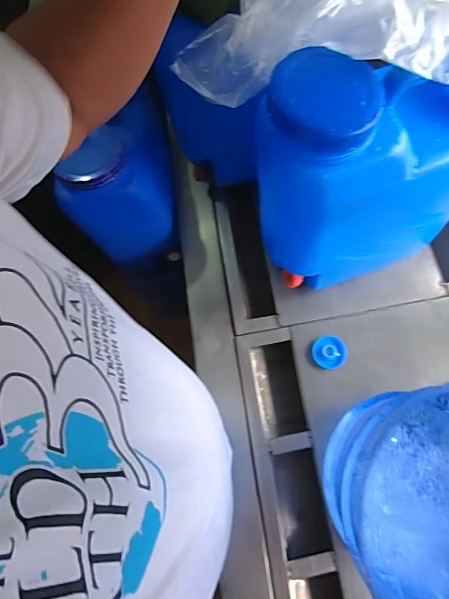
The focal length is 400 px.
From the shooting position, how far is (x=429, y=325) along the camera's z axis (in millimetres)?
708

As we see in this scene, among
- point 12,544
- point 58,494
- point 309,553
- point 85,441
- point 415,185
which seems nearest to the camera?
point 12,544

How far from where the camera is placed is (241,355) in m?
0.75

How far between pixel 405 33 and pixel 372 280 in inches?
19.05

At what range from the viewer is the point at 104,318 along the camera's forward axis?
0.33 metres

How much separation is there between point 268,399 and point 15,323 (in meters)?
0.56

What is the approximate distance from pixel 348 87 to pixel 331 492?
21.45 inches

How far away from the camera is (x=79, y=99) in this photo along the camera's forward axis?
346 millimetres

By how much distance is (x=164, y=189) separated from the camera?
2.569 ft

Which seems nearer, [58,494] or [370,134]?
[58,494]

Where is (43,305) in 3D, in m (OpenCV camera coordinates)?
(-0.113, 0.000, 0.273)

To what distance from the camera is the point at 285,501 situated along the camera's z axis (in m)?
0.72

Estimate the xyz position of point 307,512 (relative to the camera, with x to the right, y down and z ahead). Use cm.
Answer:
(15.0, 35.2, 70.7)

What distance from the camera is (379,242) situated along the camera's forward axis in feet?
1.88

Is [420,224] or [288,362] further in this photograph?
[288,362]

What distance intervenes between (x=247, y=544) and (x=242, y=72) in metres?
0.66

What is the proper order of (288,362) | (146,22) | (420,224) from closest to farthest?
(146,22)
(420,224)
(288,362)

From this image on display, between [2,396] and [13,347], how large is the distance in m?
0.03

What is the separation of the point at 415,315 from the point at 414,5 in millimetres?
523

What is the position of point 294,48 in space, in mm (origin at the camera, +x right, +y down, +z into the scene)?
(76, -266, 382)

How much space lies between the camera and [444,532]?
0.32 m

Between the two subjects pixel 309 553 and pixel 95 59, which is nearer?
pixel 95 59

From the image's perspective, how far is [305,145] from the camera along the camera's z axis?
0.38 m
